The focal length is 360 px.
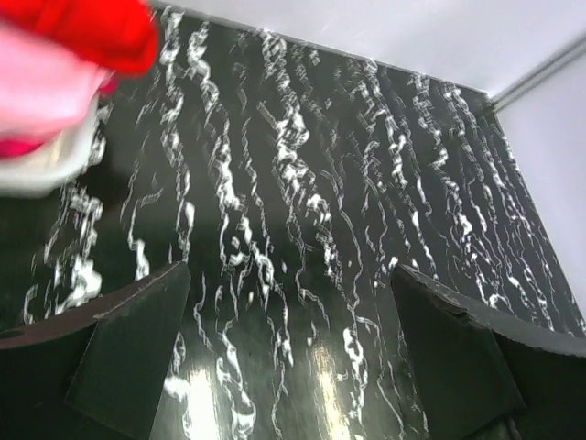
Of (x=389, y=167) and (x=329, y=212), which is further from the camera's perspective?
(x=389, y=167)

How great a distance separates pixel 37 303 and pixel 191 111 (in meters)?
0.288

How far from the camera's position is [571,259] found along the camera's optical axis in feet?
2.482

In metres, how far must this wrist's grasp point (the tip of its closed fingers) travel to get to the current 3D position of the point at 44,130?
0.228

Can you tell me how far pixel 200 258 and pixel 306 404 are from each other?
0.205m

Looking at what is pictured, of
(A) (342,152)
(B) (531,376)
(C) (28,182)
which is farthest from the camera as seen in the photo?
(A) (342,152)

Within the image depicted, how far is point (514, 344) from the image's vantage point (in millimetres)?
69

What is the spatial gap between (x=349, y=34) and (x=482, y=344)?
26.61 inches

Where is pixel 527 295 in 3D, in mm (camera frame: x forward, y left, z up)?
(659, -435, -135)

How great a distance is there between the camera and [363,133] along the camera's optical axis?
616mm

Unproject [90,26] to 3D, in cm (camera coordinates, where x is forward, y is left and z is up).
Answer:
(24.9, 14.4, 13.9)

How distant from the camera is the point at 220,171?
1.517 feet

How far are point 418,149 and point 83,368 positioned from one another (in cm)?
68.0

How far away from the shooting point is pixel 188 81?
1.614ft

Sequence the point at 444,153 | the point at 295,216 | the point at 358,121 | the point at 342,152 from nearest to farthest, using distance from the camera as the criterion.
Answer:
1. the point at 295,216
2. the point at 342,152
3. the point at 358,121
4. the point at 444,153

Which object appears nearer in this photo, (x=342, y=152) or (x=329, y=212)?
(x=329, y=212)

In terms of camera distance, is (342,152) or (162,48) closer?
(162,48)

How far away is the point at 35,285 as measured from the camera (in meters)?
0.329

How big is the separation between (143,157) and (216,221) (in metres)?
0.115

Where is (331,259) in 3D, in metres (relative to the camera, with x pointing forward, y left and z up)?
(0.490, -0.051, -0.050)

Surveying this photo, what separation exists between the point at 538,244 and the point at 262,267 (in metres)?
0.627

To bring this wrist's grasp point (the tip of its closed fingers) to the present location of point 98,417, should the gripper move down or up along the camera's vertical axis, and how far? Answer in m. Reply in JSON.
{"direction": "down", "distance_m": 0.025}

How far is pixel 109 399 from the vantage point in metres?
0.086

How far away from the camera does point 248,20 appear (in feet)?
1.899

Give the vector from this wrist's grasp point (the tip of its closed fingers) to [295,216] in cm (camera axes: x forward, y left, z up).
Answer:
(34.0, -0.3, 2.8)

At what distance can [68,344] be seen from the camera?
70 mm

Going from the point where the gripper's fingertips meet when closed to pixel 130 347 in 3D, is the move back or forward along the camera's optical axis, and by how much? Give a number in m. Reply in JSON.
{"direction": "back", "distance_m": 0.053}
